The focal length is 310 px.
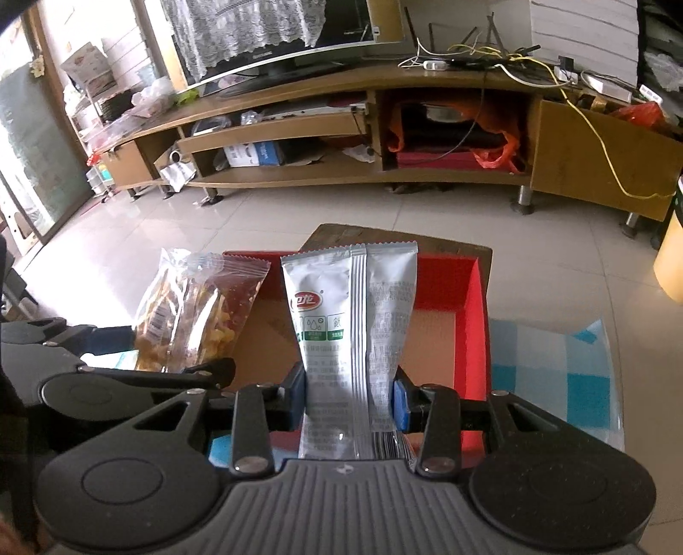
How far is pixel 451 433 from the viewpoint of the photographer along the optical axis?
0.218 ft

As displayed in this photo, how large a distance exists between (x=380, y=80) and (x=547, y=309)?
24.37 inches

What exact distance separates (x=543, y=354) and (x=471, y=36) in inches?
36.87

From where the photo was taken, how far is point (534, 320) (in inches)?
21.93

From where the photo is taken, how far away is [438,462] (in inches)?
2.21

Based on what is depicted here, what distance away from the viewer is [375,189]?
940mm

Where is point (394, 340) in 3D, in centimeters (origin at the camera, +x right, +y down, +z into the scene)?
(2.1, 1.8, 12.6)

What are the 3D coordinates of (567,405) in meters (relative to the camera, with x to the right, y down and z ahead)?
(0.200, 0.098, 0.218)

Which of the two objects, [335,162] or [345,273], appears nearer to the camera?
[345,273]

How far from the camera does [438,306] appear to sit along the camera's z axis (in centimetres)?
31.8

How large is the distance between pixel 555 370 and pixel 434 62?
703 mm

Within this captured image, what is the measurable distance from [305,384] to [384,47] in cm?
108.9

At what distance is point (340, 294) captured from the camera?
0.453ft

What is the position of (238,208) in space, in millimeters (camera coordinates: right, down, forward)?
(-363, -307, 1045)

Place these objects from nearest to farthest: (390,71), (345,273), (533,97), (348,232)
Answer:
(345,273) < (348,232) < (533,97) < (390,71)

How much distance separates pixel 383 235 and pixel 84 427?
0.42 m

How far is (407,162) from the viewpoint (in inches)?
29.22

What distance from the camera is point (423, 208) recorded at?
2.756ft

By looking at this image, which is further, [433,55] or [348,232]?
[433,55]

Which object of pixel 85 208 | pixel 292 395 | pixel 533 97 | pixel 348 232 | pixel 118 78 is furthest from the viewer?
pixel 85 208

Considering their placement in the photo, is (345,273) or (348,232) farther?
(348,232)

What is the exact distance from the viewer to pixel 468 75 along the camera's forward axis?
20.74 inches

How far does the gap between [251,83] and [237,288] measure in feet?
3.42
